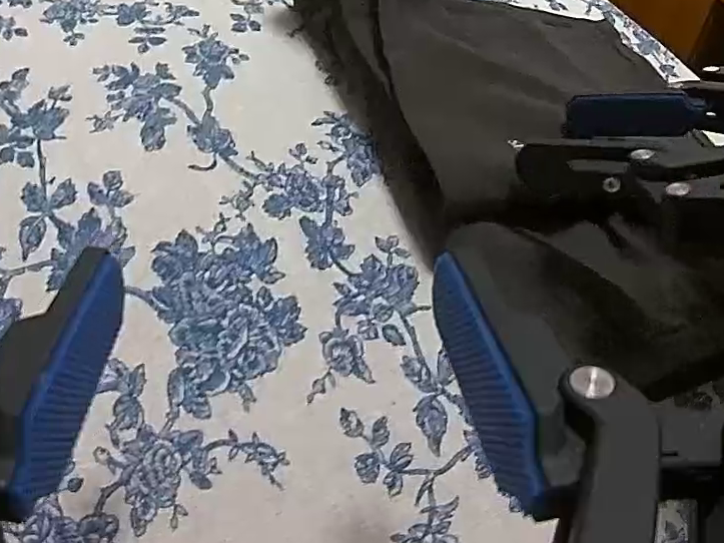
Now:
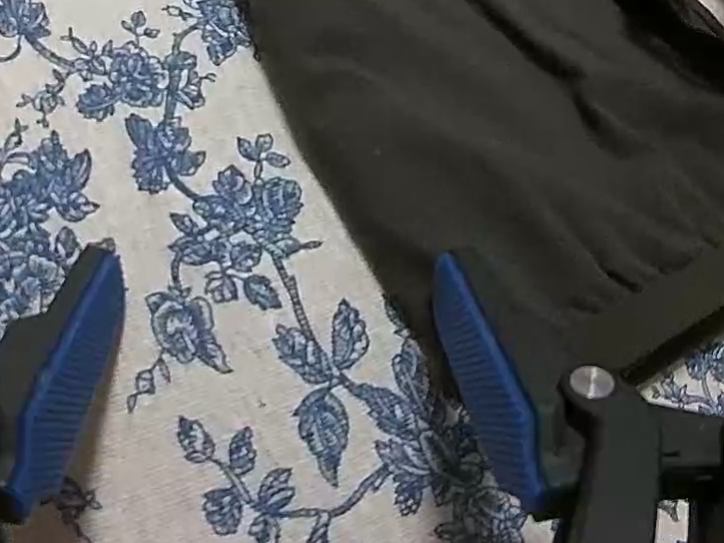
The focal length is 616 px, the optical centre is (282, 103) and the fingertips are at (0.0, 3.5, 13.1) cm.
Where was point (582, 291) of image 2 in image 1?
[604, 331]
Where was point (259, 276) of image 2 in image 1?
[391, 325]
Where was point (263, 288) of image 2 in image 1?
[394, 332]
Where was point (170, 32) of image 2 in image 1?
[324, 160]
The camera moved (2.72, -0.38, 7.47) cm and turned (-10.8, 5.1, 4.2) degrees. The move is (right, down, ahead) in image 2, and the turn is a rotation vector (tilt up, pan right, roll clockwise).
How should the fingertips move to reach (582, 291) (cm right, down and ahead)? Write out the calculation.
In image 1: (604, 331)
Lens distortion: too large to triangulate
Depth ≈ 12.2 cm
Right of the camera ≈ 6.7 cm
Down from the camera ≈ 4.2 cm
Offset = (right, down, depth) − fingertips = (6.7, 4.2, 12.2) − (0.0, 3.5, 13.1) = (6.7, 0.7, -0.9) cm
Would closing now pinch that exact spot? no
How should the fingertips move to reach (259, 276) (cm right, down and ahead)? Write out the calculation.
In image 1: (391, 325)
Lens distortion: too large to triangulate
Depth ≈ 13.0 cm
Right of the camera = (x − centre x) × depth ÷ focal length = (259 − 282) × 13.0 ÷ 616 = -0.5 cm
Down from the camera = (y − centre y) × depth ÷ focal length = (276 − 103) × 13.0 ÷ 616 = 3.7 cm
Offset = (right, down, depth) − fingertips = (-0.5, 3.7, 13.0) − (0.0, 3.5, 13.1) = (-0.5, 0.2, -0.1) cm
Would closing now pinch that exact spot? yes
